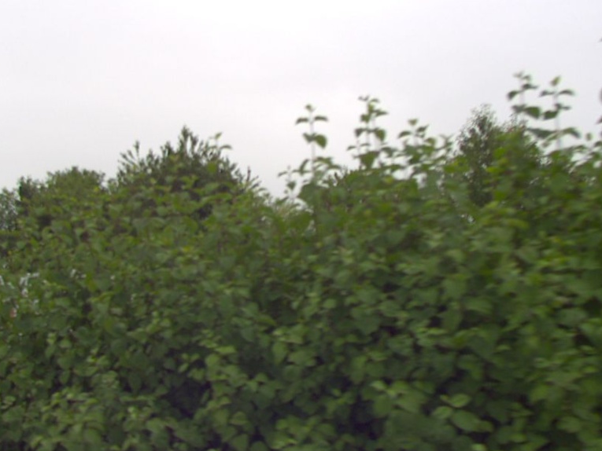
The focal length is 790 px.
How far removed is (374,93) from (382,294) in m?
0.70

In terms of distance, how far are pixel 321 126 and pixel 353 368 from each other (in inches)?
33.5

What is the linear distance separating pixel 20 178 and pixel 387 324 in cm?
5258

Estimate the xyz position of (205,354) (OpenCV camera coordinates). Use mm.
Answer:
(-336, 443, 2713)

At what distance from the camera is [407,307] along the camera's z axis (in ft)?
7.99

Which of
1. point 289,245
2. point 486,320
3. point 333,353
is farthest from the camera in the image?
point 289,245

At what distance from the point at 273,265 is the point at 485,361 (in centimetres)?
116

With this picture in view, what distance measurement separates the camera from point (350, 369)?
9.17ft

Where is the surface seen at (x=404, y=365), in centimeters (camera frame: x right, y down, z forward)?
(31, 42, 247)

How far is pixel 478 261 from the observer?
2337 mm

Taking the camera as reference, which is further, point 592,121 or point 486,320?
point 592,121

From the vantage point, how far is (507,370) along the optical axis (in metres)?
2.17

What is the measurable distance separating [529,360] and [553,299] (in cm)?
22

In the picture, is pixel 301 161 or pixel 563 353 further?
pixel 301 161

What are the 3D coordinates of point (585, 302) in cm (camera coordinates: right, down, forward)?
(70, 19, 207)

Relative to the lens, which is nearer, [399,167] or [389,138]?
[389,138]

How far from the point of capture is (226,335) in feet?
8.32

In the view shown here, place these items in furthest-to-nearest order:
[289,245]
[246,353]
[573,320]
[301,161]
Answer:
1. [301,161]
2. [289,245]
3. [246,353]
4. [573,320]

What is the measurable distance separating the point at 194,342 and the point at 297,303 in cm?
41

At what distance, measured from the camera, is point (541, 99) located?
2662 millimetres

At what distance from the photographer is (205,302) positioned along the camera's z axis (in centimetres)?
284

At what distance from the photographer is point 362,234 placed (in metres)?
2.84

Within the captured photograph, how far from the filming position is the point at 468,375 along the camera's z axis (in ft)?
8.05
